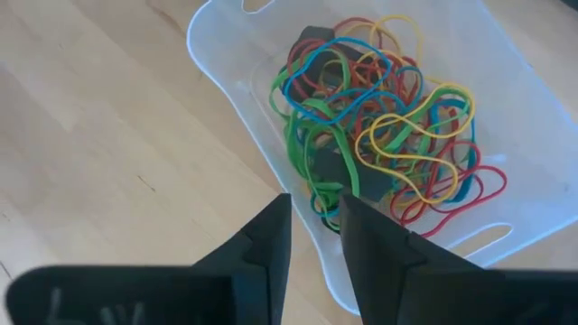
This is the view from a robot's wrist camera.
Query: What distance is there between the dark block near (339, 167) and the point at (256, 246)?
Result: 134 mm
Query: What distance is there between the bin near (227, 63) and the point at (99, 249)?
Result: 204 mm
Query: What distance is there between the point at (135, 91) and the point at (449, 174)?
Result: 265 mm
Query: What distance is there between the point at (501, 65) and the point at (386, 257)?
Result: 216 mm
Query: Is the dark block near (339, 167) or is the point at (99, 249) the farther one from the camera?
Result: the point at (99, 249)
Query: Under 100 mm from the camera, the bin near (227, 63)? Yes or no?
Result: no
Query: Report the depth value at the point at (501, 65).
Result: 210 mm
